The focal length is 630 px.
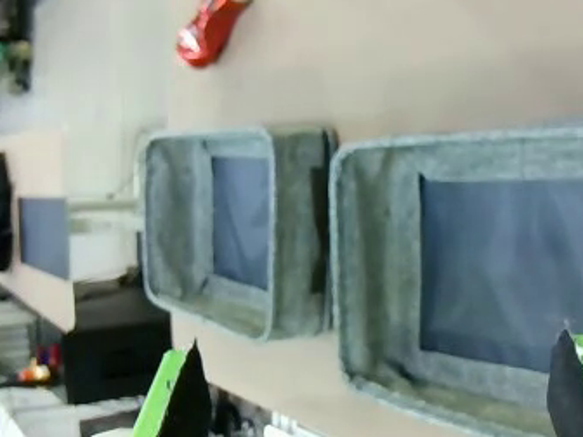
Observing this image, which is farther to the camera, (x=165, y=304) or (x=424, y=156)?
(x=165, y=304)

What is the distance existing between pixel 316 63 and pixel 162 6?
2532 millimetres

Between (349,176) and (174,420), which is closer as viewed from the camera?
(174,420)

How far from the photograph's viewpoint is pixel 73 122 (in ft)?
12.999

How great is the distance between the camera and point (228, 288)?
32.56 inches

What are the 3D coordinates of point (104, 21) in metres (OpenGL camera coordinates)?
(-1.117, 1.156, -3.556)

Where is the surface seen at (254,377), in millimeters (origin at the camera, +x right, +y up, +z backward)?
(-49, -204, -804)

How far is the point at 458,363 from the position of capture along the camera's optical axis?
1.772ft

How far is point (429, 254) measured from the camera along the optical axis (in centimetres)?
56.1

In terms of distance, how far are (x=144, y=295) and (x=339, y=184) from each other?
1.915 meters

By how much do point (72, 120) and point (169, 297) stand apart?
137.14 inches

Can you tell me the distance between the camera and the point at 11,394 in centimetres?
248.6

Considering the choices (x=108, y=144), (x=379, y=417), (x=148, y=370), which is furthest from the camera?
(x=108, y=144)

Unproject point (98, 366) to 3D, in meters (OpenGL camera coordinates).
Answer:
(-0.589, -0.452, -1.847)

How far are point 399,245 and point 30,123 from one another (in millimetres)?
4841

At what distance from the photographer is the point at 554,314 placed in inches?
18.34

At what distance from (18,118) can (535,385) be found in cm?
544.9

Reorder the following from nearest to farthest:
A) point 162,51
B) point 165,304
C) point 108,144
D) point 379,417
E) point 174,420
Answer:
point 174,420 → point 379,417 → point 165,304 → point 162,51 → point 108,144

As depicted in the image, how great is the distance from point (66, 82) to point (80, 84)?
290mm

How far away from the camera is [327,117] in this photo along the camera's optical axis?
668 mm

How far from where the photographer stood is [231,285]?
824 millimetres

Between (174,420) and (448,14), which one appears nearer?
(174,420)

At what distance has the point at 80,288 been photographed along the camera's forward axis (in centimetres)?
242.3
